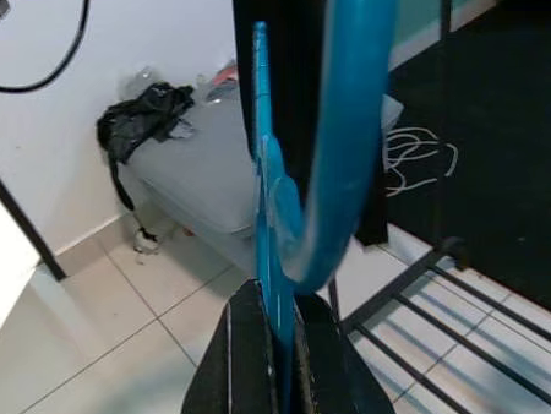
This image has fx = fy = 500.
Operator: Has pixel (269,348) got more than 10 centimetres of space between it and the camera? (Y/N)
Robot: N.
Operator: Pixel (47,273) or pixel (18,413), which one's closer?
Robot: Pixel (18,413).
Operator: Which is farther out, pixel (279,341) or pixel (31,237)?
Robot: Pixel (31,237).
